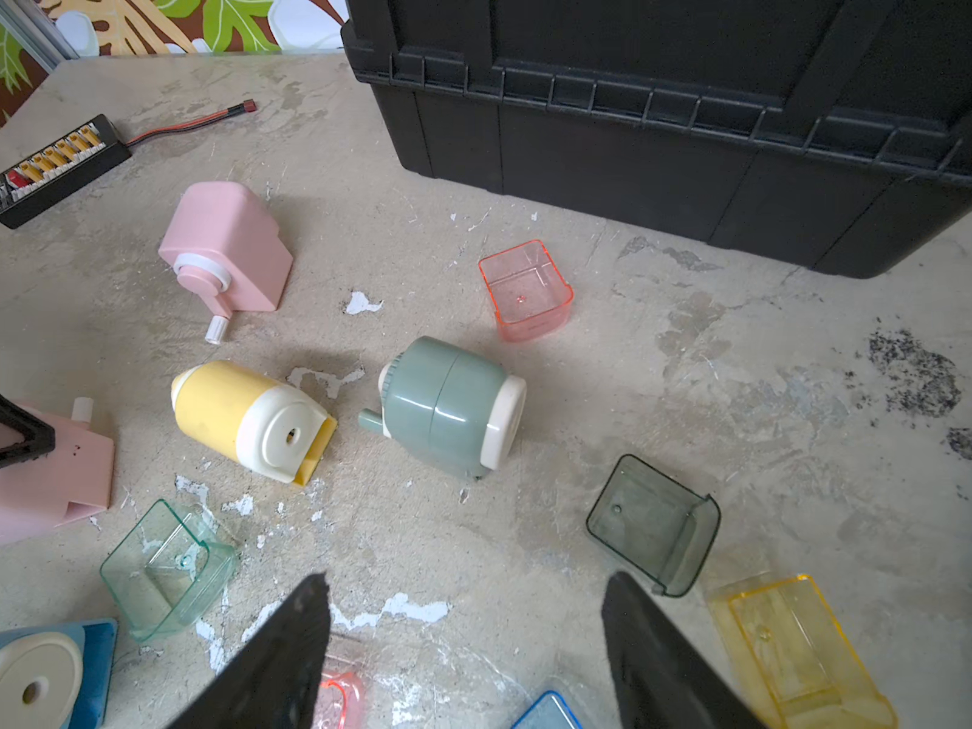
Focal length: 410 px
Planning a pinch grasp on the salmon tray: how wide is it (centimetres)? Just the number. 5.9
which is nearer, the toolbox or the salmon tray toolbox
